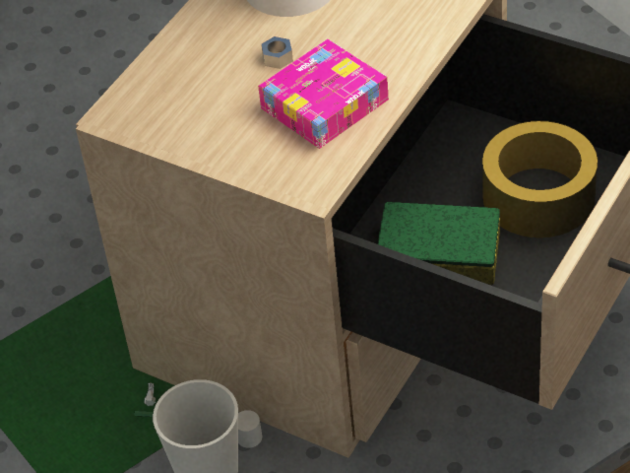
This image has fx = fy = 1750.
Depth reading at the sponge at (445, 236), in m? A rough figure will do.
1.6

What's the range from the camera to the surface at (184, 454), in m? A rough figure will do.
1.6

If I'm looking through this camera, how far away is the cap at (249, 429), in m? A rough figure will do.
1.7

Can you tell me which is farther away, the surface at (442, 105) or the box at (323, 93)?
surface at (442, 105)

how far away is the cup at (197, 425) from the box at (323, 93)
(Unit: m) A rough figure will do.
0.4

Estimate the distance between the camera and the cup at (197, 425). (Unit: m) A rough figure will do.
1.7

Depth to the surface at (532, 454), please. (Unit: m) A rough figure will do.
1.7

